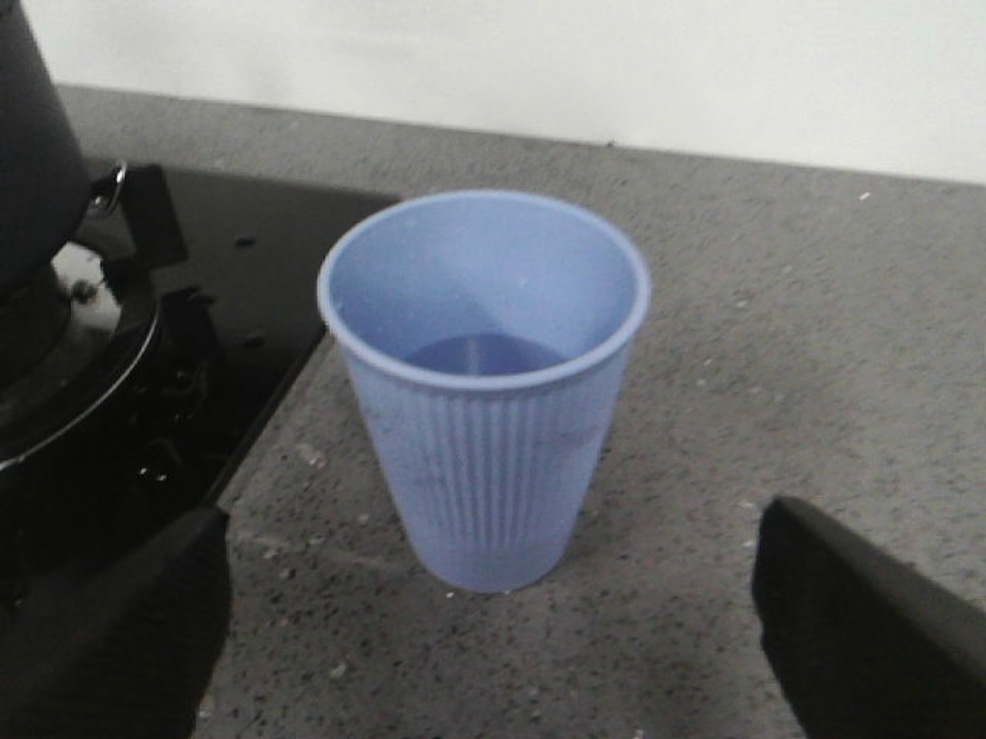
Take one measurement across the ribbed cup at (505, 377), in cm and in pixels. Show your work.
True size ≈ 7.5 cm
Edge pixels: (369, 430), (641, 326)
Size in the image = √((641 − 369)² + (430 − 326)²) = 291 px
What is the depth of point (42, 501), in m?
0.261
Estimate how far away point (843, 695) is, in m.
0.084
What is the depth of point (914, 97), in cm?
41.8
